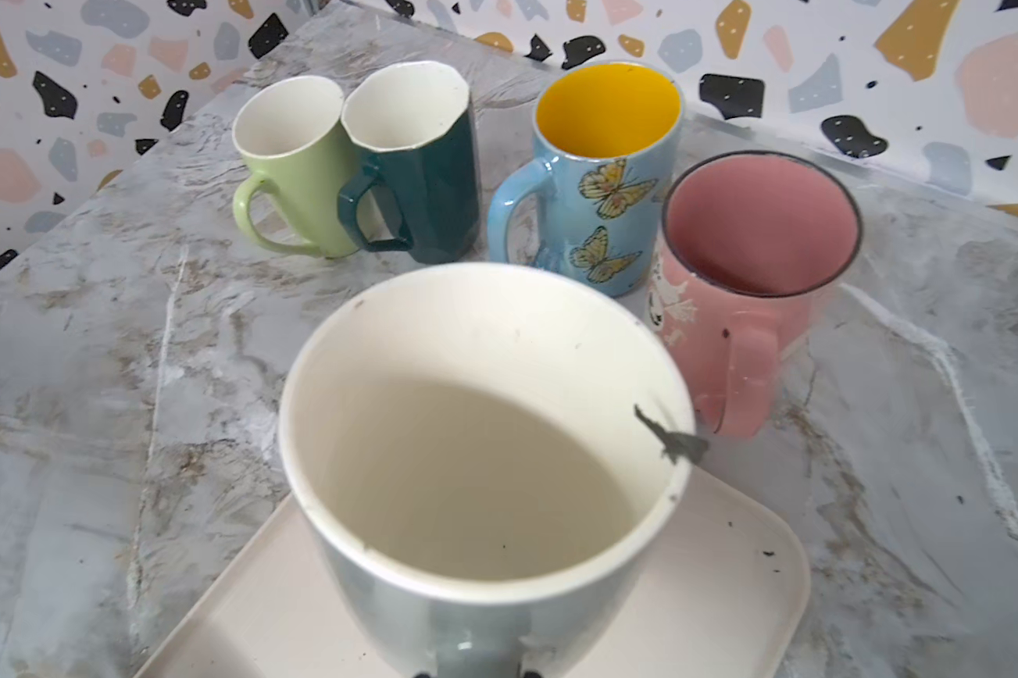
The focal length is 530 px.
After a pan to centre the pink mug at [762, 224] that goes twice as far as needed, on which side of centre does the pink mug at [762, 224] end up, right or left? Left
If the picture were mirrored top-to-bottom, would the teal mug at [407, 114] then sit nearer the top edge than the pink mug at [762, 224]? No
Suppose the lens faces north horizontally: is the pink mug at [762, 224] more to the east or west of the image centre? East
